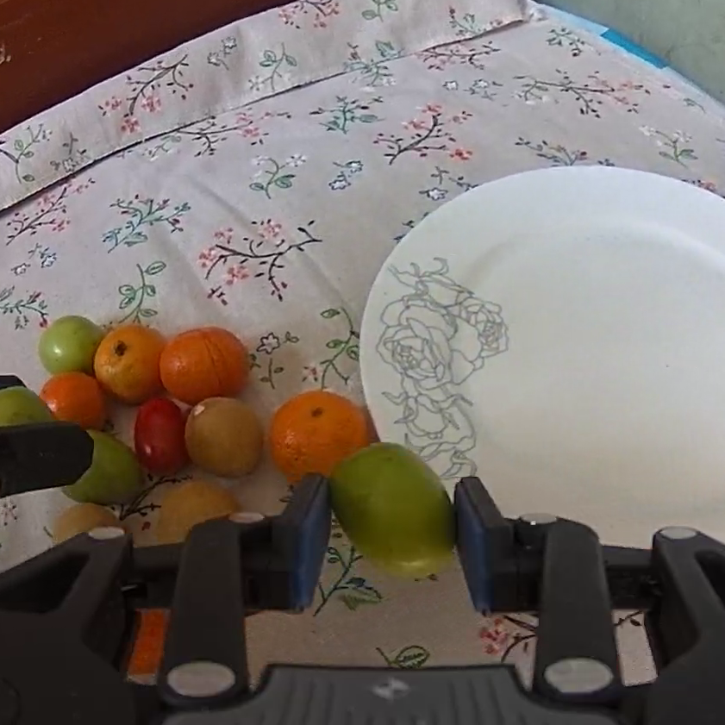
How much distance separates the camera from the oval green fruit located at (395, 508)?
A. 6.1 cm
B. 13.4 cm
B
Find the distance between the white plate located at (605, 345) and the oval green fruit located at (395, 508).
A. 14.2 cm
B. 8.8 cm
A
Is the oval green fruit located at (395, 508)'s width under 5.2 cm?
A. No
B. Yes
B
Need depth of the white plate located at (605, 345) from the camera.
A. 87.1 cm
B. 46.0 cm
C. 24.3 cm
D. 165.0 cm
C
